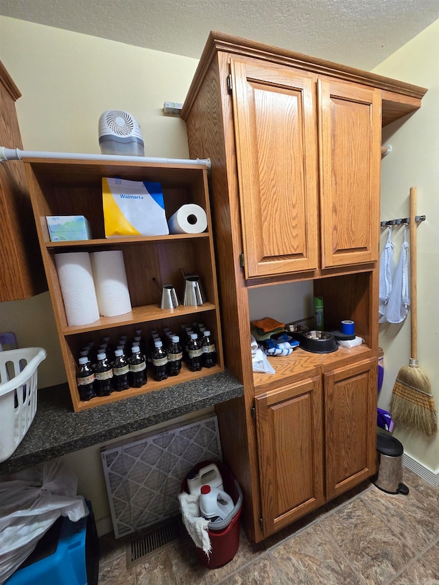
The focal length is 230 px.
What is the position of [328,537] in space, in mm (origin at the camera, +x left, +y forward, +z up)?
(-552, 1173, -1242)

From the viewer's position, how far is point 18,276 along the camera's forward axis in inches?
32.5

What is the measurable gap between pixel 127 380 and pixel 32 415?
338 mm

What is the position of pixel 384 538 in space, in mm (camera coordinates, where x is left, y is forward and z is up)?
(-822, 1151, -1226)

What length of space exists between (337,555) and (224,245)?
5.09 ft

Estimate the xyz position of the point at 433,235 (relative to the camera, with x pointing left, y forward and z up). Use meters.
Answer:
(-1.18, 1.28, 0.31)

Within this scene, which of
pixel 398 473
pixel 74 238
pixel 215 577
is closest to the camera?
pixel 74 238

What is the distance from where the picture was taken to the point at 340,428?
3.90 feet

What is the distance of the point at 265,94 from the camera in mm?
879

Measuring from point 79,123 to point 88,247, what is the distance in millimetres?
580

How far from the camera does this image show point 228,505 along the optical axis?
111 cm

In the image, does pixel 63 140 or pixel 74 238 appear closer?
pixel 74 238

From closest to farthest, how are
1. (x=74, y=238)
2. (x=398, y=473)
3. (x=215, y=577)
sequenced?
(x=74, y=238) → (x=215, y=577) → (x=398, y=473)

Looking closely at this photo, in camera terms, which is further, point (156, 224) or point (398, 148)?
point (398, 148)

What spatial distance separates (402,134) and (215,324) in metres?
1.56

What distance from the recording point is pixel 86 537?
3.31 feet

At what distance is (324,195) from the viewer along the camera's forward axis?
1.00 meters

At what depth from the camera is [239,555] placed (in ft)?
3.71

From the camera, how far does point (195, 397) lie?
0.92 meters

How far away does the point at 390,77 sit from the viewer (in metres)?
1.40

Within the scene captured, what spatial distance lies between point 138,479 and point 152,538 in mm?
316

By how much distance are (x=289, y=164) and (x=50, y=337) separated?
1.33m

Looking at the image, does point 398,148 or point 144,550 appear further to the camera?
point 398,148
